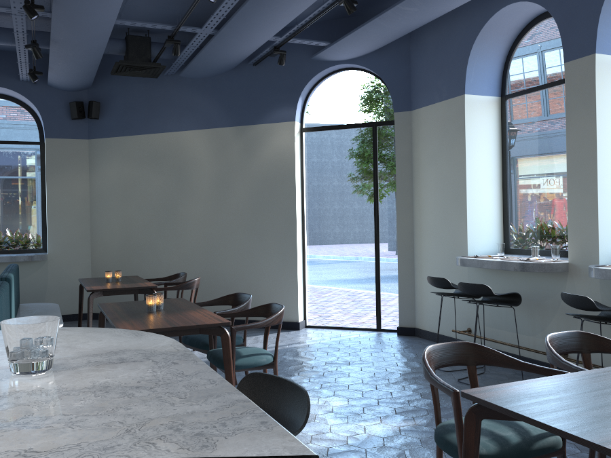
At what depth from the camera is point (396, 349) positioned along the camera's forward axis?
6493 mm

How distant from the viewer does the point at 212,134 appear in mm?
8138

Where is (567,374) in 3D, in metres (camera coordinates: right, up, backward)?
(1.05, -0.58, -2.43)

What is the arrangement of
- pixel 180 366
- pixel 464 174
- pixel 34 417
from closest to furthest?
pixel 34 417 < pixel 180 366 < pixel 464 174

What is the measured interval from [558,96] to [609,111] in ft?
3.14

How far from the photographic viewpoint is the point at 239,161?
8.00m

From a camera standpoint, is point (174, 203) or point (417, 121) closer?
point (417, 121)

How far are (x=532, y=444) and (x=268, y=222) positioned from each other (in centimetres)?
565

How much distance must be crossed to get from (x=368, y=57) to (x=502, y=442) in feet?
18.7

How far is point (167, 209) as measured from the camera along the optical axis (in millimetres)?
8416

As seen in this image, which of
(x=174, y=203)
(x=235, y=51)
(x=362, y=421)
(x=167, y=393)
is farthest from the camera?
(x=174, y=203)

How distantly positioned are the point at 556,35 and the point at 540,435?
447 centimetres

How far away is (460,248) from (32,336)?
568 cm

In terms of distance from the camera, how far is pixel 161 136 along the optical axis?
27.7ft

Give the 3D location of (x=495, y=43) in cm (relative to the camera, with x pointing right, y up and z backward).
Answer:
(196, 191, -622)

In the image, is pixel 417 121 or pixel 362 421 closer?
pixel 362 421

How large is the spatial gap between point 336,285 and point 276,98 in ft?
8.35

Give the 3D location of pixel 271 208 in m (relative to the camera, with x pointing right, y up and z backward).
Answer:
(-0.44, 0.27, -7.84)

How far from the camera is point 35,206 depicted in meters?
9.06

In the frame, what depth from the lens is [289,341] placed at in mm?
6997

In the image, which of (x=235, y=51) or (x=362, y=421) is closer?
(x=362, y=421)

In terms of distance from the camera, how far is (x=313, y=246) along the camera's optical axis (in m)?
7.87

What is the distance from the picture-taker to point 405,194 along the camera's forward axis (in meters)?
7.21
